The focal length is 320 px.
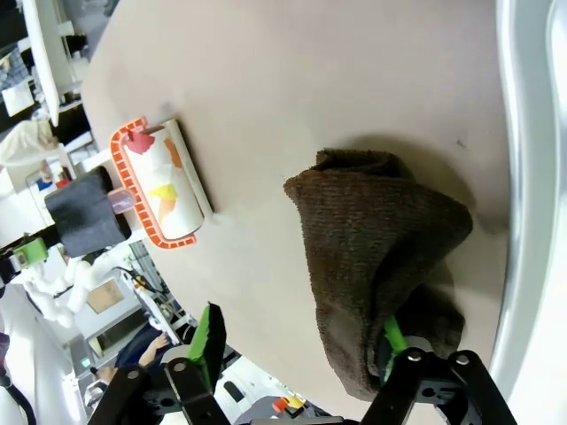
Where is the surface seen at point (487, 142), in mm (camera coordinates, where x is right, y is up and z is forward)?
(84, 31, 113)

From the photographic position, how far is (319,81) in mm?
162

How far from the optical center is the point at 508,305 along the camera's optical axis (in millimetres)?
106

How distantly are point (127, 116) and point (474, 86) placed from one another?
0.441m

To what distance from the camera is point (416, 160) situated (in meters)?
0.143

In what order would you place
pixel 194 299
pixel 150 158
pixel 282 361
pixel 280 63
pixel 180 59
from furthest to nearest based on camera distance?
pixel 194 299 → pixel 282 361 → pixel 150 158 → pixel 180 59 → pixel 280 63

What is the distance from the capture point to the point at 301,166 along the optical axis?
0.205m

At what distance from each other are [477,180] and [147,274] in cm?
212.1

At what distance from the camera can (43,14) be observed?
95.3 cm

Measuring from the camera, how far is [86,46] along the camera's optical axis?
2529 mm

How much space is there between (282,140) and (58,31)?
1616mm

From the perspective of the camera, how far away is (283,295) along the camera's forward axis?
317 mm

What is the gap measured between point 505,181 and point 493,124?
2.5cm

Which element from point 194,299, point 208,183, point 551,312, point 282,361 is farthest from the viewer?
point 194,299

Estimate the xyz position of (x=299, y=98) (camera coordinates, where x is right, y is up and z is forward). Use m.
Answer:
(0.009, 0.069, 0.178)

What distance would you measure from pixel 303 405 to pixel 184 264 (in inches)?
24.35

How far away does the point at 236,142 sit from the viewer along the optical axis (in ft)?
0.809

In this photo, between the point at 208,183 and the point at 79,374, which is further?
the point at 79,374

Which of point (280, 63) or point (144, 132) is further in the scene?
point (144, 132)

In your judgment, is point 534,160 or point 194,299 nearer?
point 534,160

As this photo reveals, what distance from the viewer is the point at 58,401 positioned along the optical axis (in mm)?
2965

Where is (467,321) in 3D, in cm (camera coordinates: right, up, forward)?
(10.7, -6.0, 16.1)

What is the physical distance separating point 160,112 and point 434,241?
307 mm
